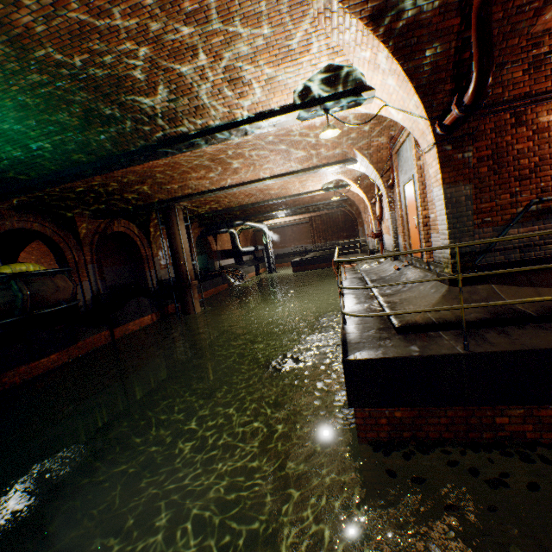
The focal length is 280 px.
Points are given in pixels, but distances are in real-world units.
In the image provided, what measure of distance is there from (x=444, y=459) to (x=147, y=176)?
10.8 m

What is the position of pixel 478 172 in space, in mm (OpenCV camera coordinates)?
(3690, -1880, 5035)

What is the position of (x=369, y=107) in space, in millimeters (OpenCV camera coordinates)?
(2056, -3704, 6062)

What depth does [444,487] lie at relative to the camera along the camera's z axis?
3.68 metres

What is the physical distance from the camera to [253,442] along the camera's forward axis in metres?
10.3

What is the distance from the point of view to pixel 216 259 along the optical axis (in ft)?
90.9

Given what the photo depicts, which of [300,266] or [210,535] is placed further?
[300,266]

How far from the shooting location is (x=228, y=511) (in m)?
7.48

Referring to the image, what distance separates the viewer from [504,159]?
492 cm

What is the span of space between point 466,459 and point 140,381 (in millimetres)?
13196

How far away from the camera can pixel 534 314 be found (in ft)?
12.8

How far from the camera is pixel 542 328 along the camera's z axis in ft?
12.1

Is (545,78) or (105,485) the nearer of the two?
(545,78)

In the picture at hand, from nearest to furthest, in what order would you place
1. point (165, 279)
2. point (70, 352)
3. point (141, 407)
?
point (70, 352) < point (141, 407) < point (165, 279)

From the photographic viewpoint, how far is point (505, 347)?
332cm

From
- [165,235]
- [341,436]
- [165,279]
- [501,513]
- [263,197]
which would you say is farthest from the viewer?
[165,235]

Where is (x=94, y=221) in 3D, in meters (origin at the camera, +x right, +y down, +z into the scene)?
(-8.67, -2.62, 13.19)

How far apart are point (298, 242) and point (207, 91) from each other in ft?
118

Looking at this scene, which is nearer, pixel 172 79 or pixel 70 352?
pixel 172 79

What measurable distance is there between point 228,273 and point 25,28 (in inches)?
917

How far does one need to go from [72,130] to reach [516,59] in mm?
8400

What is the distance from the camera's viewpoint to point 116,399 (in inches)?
465

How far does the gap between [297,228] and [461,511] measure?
38336 millimetres
